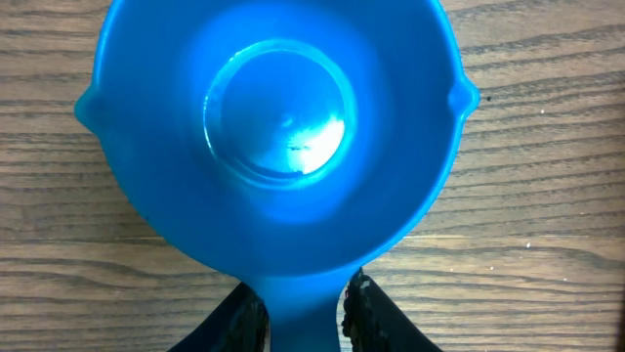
Query: Report the depth value at the point at (108, 181). In millimetres, please.
Result: 117
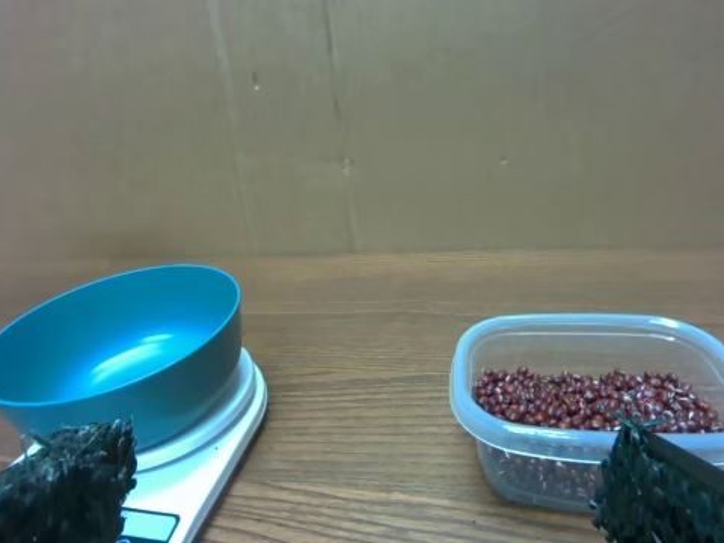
Query: Report the depth value at the point at (555, 172). In millimetres, please.
Result: 562
